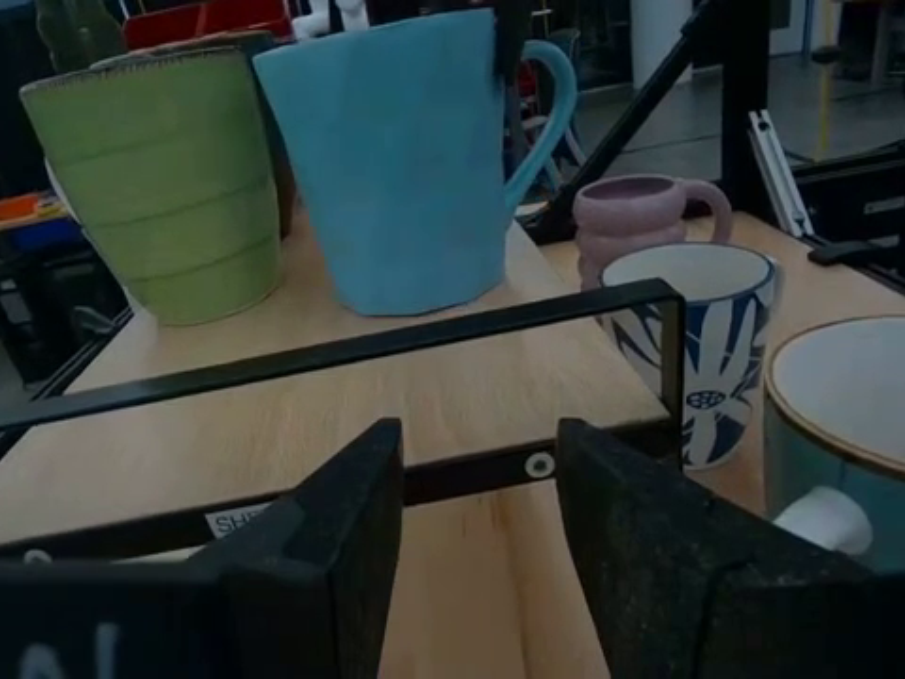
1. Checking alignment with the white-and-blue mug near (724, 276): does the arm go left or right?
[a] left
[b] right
[b] right
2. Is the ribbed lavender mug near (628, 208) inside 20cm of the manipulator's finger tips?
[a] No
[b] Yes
[a] No
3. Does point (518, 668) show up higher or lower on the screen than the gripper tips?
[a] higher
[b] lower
[b] lower
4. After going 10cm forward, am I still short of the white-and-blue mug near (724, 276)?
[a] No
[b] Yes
[b] Yes
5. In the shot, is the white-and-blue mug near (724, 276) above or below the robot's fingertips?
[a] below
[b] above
[b] above
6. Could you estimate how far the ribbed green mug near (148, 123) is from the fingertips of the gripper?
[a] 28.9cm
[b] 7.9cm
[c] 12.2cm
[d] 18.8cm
[d] 18.8cm
